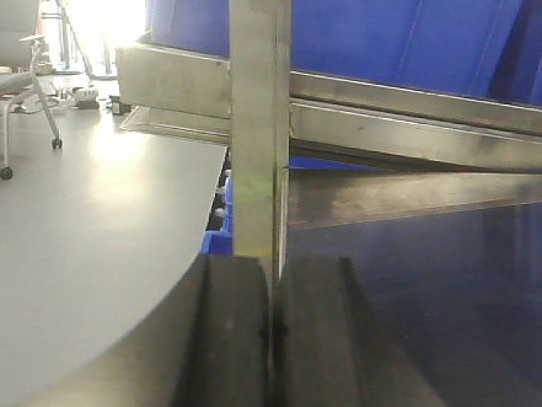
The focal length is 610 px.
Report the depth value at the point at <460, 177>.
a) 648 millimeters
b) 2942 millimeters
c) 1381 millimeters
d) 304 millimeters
a) 648 millimeters
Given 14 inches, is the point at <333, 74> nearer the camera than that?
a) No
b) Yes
a) No
